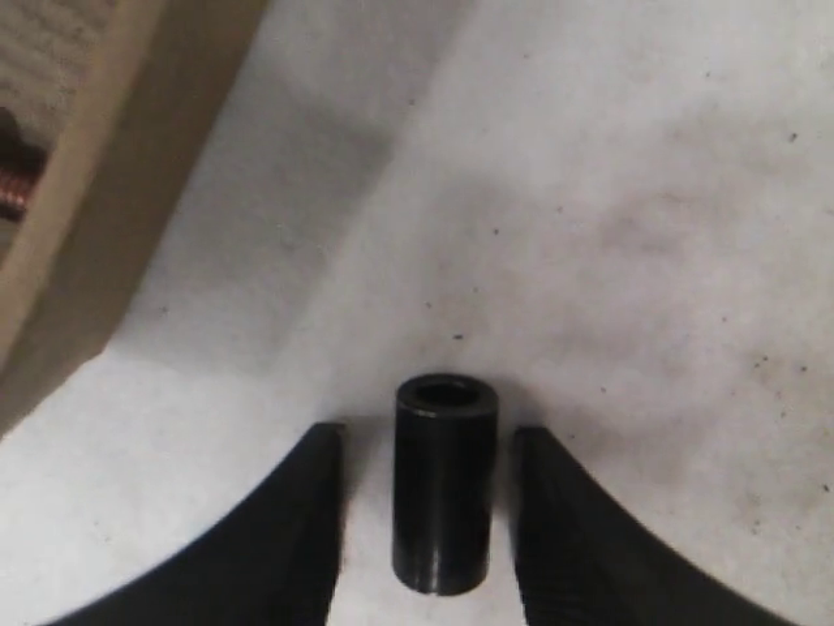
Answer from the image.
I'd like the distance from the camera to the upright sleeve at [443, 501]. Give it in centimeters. Approx. 10.6 centimeters.
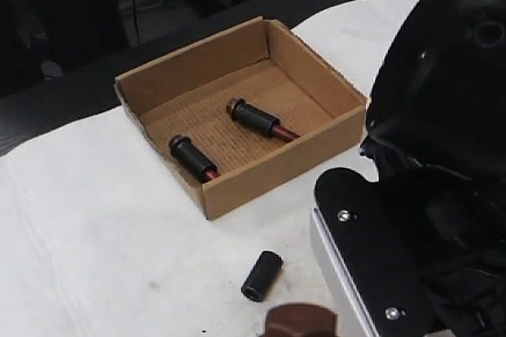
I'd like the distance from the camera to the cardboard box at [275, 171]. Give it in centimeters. Approx. 44.4 centimeters.
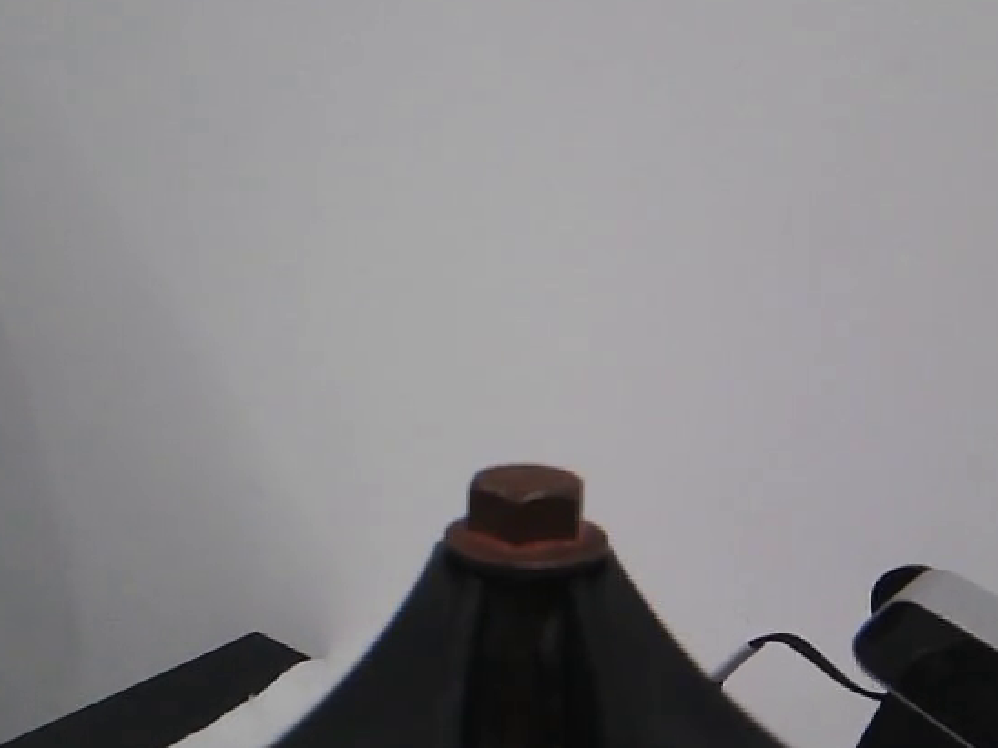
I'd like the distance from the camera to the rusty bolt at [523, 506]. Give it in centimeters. Approx. 10.4 centimeters.
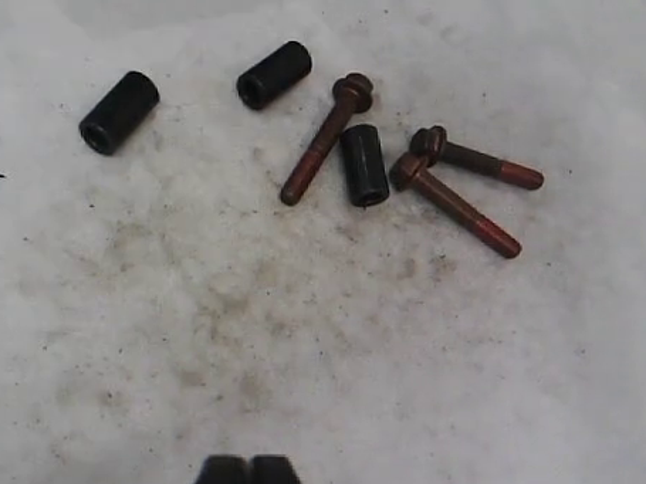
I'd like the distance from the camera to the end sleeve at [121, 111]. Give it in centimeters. Approx. 28.6 centimeters.
